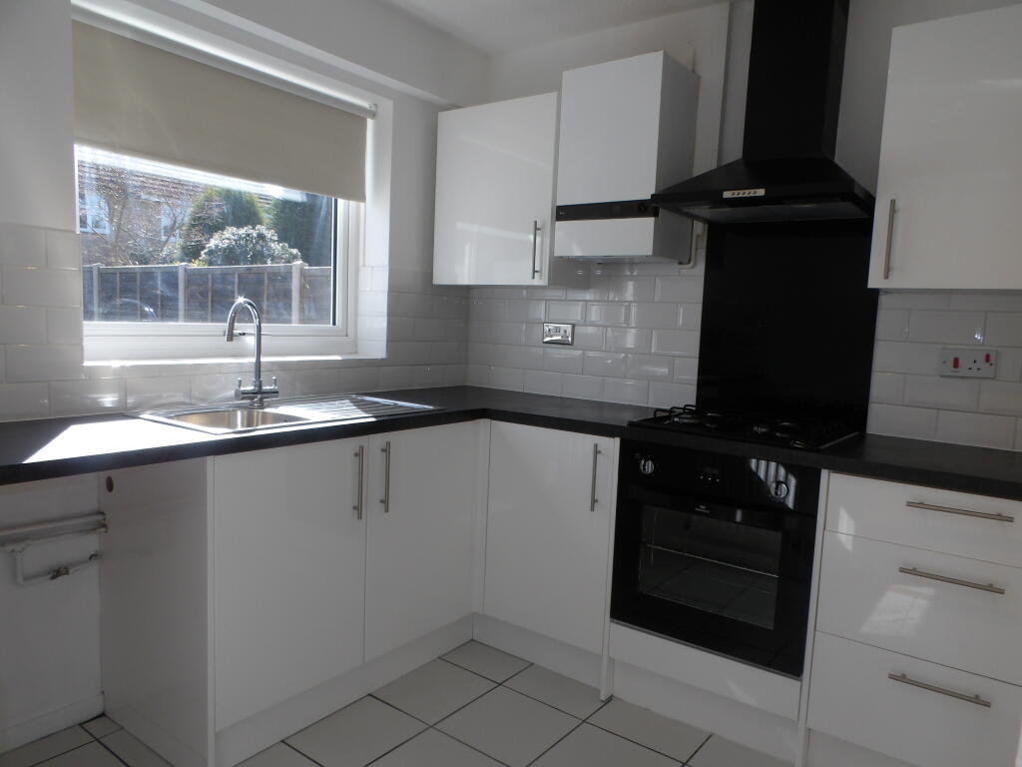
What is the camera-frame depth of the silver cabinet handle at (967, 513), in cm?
171.6
